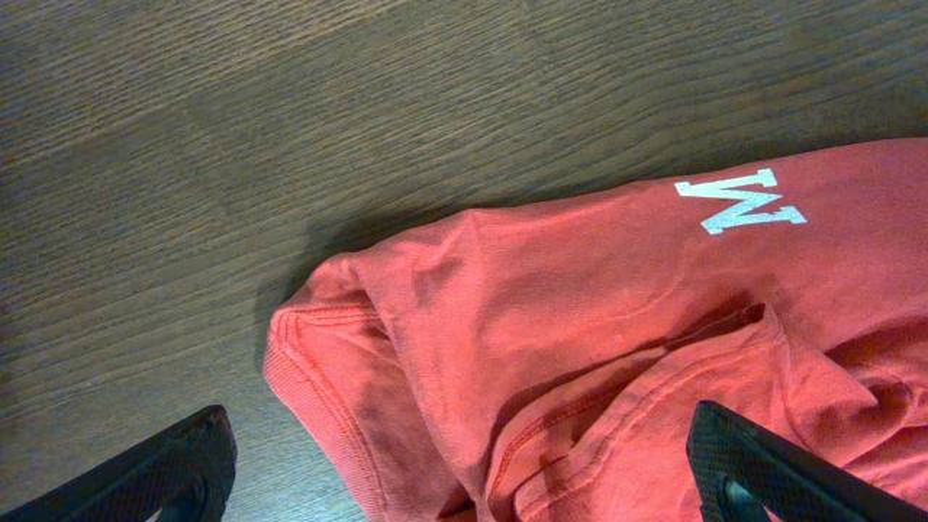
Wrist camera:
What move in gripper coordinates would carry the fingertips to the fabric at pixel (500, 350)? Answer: Right by 0.6 inches, down by 2.1 inches, forward by 3.8 inches.
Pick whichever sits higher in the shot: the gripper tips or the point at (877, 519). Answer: The gripper tips.
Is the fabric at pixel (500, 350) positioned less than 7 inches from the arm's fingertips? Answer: Yes.
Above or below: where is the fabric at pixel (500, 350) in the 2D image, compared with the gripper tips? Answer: Above.
